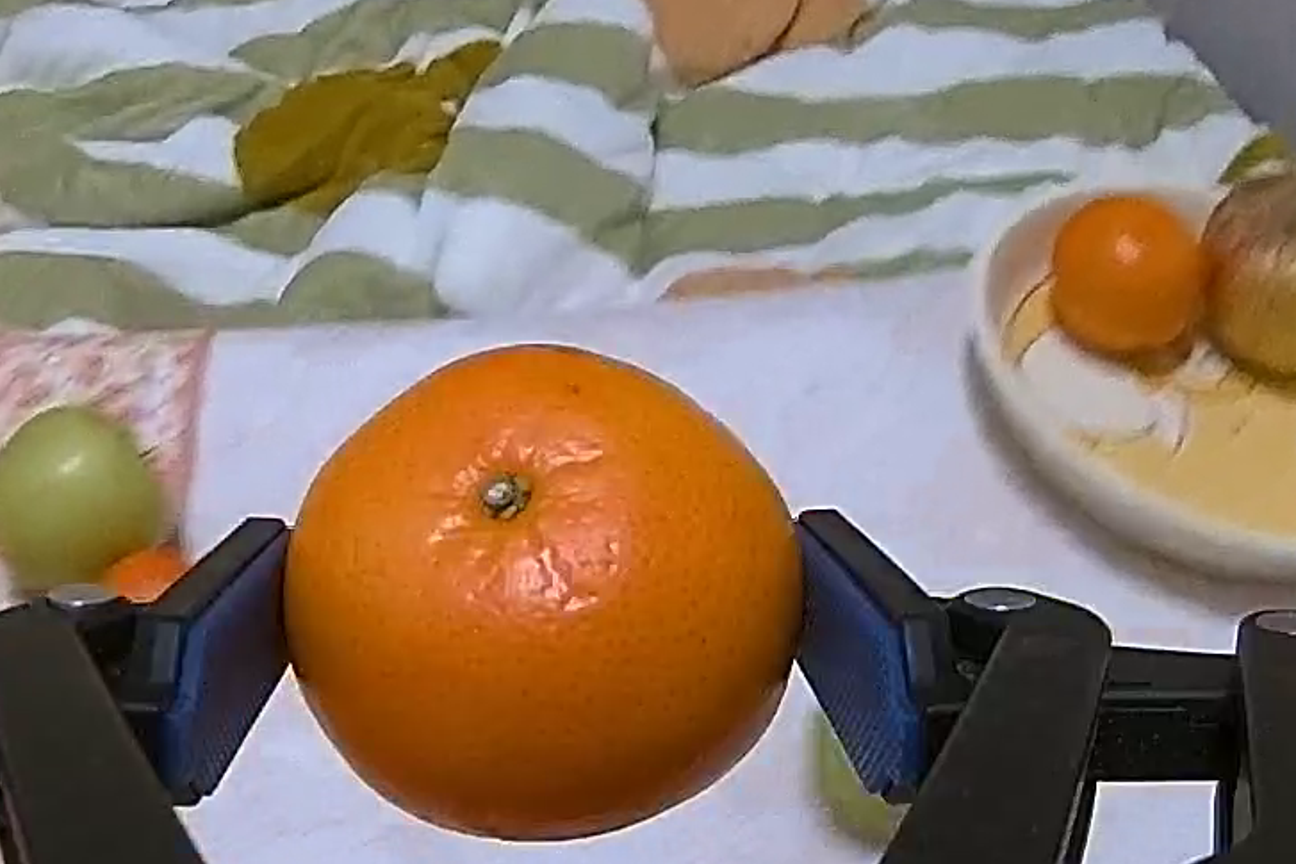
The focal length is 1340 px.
1. Tell me the width of the large orange seen at (x=541, y=572) in the real world.
~52 mm.
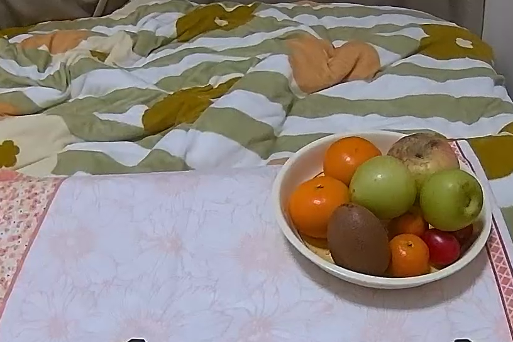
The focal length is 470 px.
2. Tell me the width of the kiwi in the real world.
~47 mm.
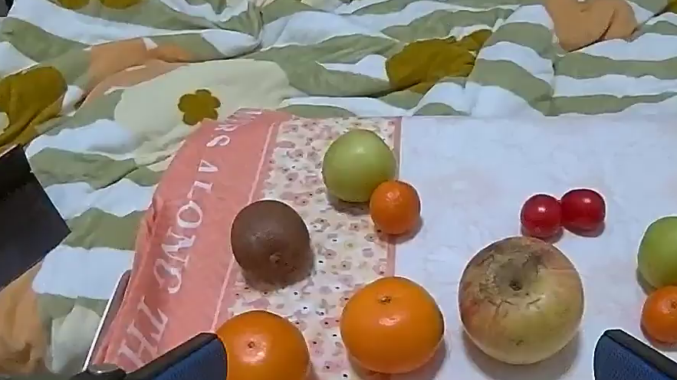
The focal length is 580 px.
3. Tell me the width of the large yellowish apple seen at (x=518, y=297) in the real world.
~68 mm.
